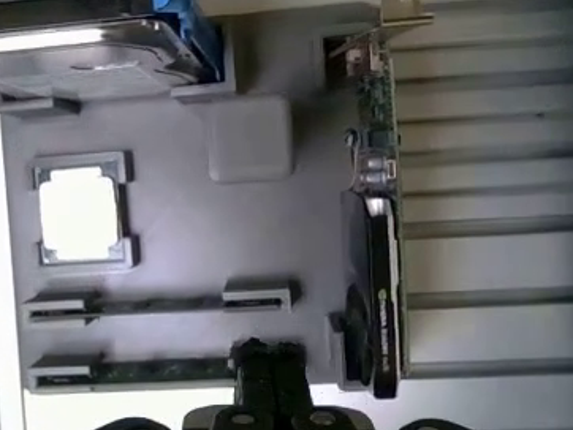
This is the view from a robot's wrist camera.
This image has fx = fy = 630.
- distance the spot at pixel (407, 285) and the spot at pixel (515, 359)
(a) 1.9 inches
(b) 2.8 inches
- (b) 2.8 inches
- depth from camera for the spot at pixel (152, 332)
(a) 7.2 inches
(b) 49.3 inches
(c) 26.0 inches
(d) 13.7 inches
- (d) 13.7 inches
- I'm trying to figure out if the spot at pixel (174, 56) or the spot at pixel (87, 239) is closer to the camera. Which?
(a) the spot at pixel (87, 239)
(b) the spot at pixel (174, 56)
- (b) the spot at pixel (174, 56)
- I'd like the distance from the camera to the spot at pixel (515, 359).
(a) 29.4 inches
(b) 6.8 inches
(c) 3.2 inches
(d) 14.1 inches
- (d) 14.1 inches
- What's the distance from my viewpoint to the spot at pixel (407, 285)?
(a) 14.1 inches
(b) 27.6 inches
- (a) 14.1 inches
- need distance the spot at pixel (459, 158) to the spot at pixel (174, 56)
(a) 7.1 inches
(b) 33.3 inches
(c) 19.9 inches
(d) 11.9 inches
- (a) 7.1 inches
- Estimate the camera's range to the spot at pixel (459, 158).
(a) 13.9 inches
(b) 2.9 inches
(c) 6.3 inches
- (a) 13.9 inches
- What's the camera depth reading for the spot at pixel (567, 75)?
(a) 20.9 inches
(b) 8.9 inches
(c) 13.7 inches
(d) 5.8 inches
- (c) 13.7 inches
